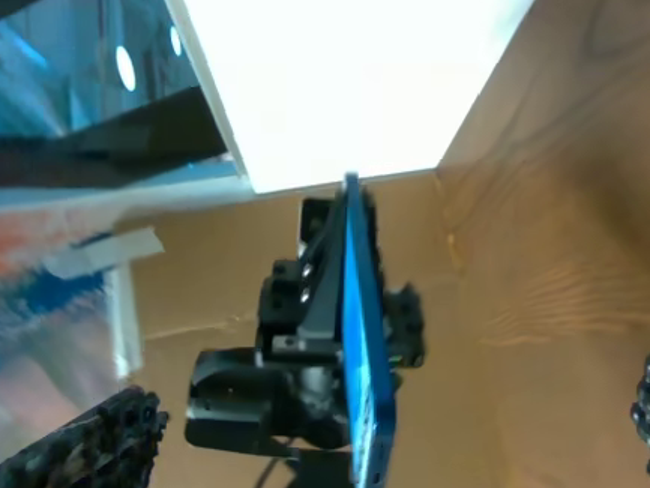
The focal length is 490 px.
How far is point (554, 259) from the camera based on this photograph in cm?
53.1

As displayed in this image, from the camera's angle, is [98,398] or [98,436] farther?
[98,398]

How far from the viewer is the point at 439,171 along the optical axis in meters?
0.91

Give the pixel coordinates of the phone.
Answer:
(358, 341)

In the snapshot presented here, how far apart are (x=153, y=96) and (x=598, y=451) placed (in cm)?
68.3

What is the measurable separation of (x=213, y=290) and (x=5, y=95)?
1.363 ft

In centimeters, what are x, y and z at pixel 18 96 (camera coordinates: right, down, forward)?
(-37.2, -18.1, 63.3)

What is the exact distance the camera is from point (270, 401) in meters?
0.33

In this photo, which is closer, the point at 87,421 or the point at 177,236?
the point at 87,421

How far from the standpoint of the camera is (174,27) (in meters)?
0.52

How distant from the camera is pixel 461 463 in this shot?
0.82 m

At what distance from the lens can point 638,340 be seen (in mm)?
406

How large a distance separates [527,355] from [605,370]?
18.3 cm

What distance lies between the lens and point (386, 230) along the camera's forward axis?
3.016 ft

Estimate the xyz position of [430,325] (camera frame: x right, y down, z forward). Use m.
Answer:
(0.194, 0.148, 0.877)

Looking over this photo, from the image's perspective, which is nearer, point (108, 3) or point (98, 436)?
point (98, 436)

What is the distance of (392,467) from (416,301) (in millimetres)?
625

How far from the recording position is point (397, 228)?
0.92m
